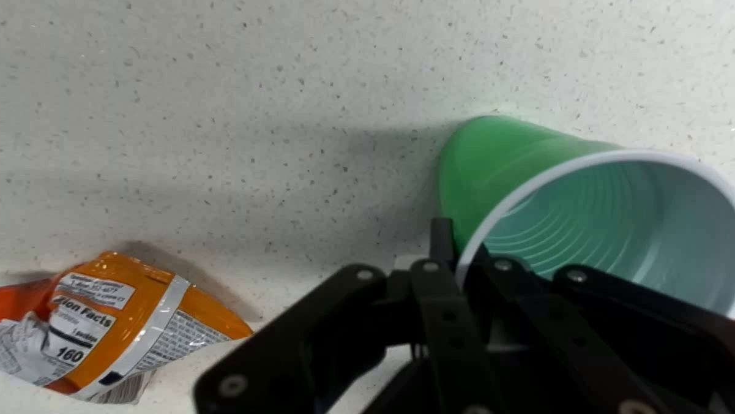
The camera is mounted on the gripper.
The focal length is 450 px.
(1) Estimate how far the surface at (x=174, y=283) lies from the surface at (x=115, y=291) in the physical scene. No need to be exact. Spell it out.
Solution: Three centimetres.
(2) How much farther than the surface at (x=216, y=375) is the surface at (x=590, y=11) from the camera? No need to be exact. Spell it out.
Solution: Thirteen centimetres.
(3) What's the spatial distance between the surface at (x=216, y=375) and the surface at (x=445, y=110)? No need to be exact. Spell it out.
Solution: Eighteen centimetres.
